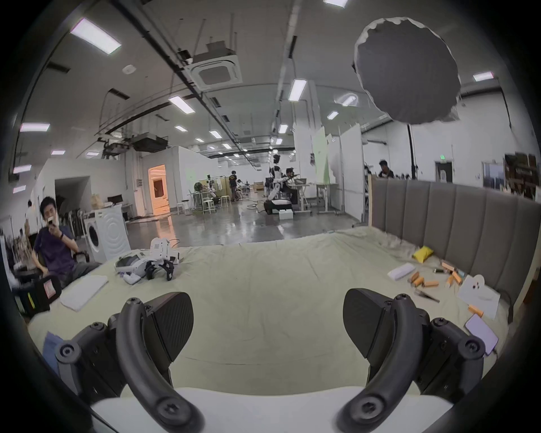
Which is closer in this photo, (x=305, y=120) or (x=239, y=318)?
(x=239, y=318)

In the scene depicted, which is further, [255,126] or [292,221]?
[255,126]

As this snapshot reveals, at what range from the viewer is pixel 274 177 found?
386.4cm

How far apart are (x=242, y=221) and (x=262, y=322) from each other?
341.2 cm

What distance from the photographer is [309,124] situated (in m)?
5.27

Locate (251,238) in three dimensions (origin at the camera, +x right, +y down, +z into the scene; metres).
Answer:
(-0.308, 0.339, 2.557)

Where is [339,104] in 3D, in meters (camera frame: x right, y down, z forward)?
(2.920, -4.755, 5.271)

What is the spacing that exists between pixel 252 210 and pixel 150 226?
3406mm

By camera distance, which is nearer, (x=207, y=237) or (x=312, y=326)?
(x=312, y=326)

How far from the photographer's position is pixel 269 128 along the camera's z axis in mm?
6821

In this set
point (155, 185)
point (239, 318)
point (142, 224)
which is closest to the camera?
point (239, 318)

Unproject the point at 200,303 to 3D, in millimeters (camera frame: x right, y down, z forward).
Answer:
(-243, 299, 468)

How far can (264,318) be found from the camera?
0.40m

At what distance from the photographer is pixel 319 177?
401.6 centimetres

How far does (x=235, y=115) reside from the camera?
608.3 centimetres

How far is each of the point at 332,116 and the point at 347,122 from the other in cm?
94.9

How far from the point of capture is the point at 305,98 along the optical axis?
5009 millimetres

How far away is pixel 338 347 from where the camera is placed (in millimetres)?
269

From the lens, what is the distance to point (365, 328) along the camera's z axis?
6.9 centimetres

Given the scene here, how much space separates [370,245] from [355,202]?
7.469ft

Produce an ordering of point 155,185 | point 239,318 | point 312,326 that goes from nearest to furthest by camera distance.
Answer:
point 312,326 < point 239,318 < point 155,185

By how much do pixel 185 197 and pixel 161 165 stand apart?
190.6 centimetres

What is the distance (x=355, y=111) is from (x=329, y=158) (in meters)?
4.42
